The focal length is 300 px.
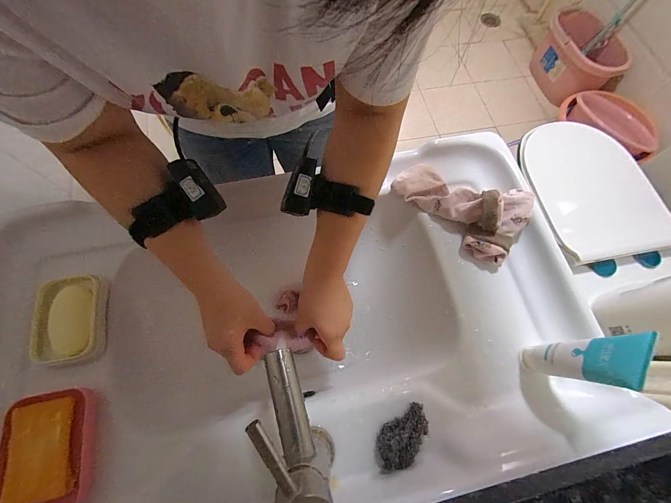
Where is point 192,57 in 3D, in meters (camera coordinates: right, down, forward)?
(-0.112, -0.151, 0.235)

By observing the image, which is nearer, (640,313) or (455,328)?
(455,328)

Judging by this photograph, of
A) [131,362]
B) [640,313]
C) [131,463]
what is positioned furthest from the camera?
[640,313]

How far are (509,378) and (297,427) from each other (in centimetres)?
30.6

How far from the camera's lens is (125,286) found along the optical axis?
451 millimetres

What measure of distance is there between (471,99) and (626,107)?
702 millimetres

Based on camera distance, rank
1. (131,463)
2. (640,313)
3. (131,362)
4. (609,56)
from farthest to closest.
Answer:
(609,56) > (640,313) > (131,362) > (131,463)

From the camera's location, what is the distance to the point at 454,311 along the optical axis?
0.457 m

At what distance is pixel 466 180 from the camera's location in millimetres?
529

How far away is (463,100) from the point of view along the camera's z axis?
5.335ft

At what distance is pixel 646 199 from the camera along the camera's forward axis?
95.0 centimetres

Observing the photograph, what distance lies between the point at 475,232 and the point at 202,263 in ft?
1.284

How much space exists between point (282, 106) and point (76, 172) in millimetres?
232

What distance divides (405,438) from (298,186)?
0.329 m

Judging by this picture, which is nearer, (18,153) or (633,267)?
(18,153)

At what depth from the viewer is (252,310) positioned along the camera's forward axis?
369mm

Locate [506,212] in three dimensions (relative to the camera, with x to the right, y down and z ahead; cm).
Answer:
(26.1, -5.8, 45.7)

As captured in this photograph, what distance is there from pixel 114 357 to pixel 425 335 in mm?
453

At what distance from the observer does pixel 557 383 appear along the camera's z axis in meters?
0.405

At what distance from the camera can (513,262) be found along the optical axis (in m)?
0.471

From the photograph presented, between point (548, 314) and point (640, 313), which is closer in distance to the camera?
point (548, 314)

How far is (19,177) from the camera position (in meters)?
0.507

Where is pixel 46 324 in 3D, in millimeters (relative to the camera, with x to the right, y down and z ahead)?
(-385, 98, 401)
